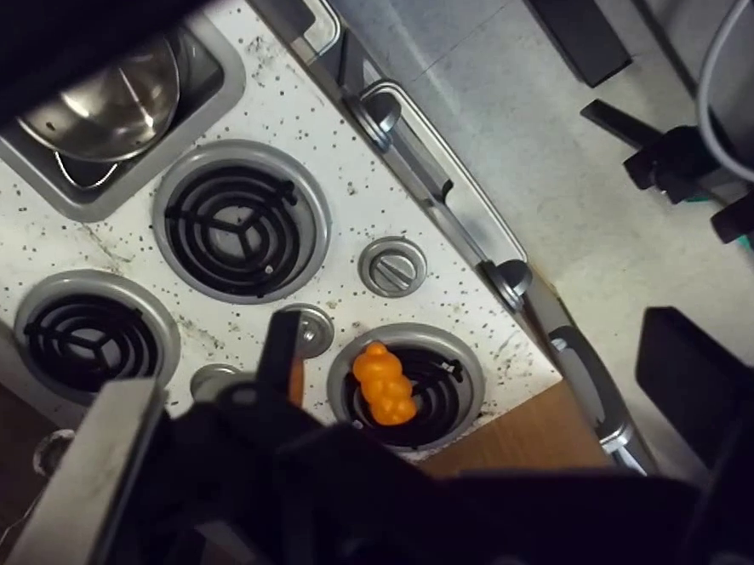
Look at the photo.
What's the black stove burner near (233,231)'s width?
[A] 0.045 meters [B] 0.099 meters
[B]
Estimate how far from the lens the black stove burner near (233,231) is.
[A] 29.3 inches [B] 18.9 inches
[B]
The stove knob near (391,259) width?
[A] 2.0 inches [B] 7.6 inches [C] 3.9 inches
[A]
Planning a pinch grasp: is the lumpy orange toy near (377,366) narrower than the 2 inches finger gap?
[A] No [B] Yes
[B]
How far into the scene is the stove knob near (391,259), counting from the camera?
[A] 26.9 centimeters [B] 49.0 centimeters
[B]
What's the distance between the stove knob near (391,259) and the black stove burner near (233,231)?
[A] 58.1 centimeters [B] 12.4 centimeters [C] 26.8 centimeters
[B]
